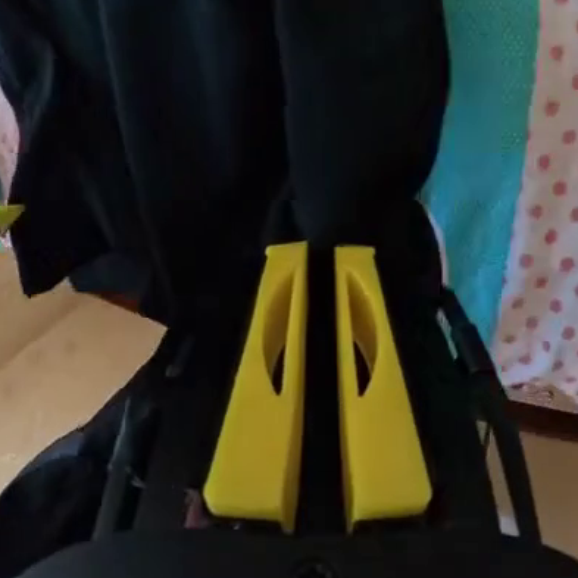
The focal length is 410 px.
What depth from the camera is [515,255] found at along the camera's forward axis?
22.4cm

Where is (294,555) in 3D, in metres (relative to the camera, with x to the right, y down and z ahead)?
(0.000, 0.036, 0.049)

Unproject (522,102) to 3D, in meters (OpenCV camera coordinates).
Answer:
(0.122, -0.096, 0.181)

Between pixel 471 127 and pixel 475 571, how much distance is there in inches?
8.41

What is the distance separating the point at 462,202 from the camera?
0.225 meters

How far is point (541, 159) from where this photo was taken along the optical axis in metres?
0.191

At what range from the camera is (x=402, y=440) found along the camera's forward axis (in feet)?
0.225

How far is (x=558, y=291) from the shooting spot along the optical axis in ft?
0.721

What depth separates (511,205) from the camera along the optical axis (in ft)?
0.695

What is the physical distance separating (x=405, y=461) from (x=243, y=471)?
0.089ft

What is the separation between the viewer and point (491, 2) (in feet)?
0.527

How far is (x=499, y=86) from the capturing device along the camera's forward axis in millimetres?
182

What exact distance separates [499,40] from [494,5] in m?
0.019

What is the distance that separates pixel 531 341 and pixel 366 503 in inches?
9.31

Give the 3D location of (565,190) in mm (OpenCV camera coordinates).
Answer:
(152, -52, 192)

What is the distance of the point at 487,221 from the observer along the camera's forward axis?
0.733ft
